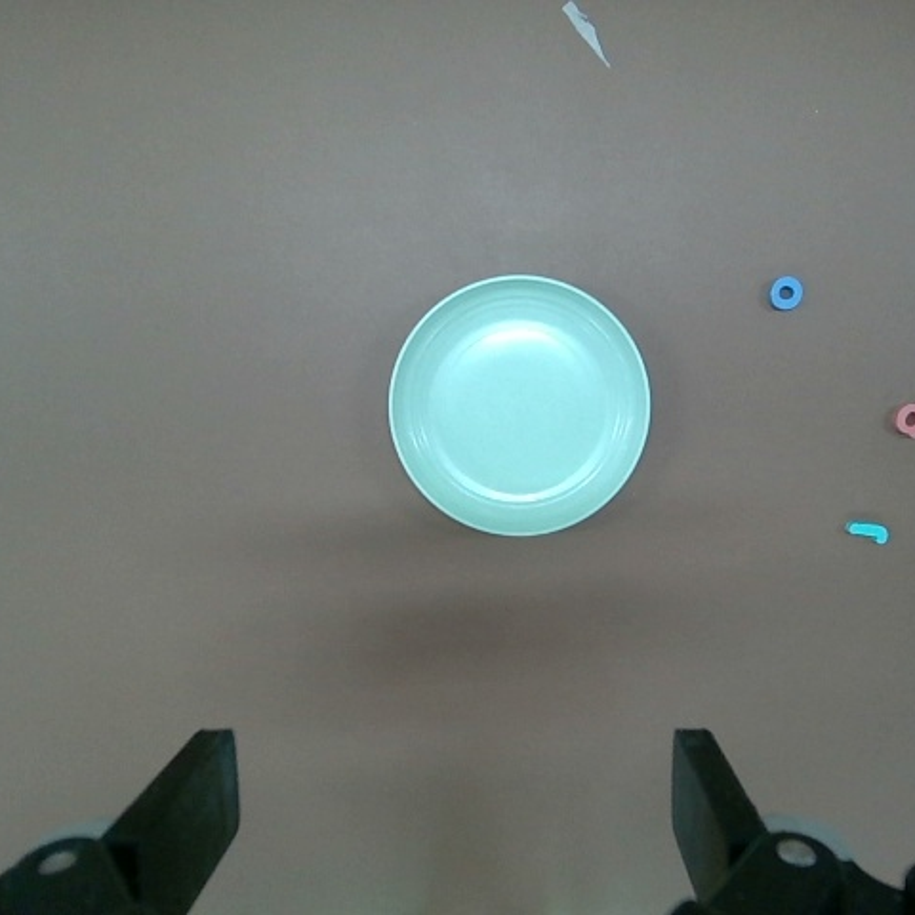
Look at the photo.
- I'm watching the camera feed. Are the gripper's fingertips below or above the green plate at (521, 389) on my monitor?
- Below
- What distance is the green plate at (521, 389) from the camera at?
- 578 mm
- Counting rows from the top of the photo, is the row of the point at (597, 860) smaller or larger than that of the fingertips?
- Larger
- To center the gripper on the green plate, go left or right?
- Right
